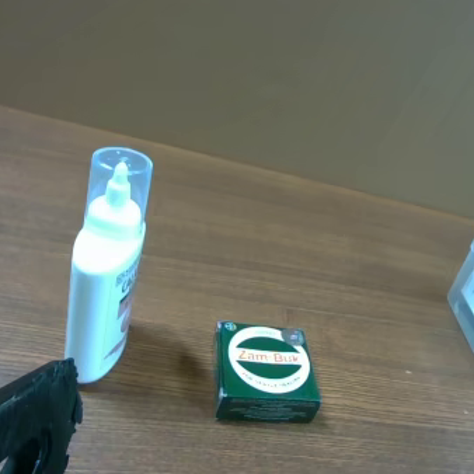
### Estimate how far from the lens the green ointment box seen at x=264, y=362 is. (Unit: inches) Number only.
11.6

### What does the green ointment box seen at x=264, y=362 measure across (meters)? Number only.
0.063

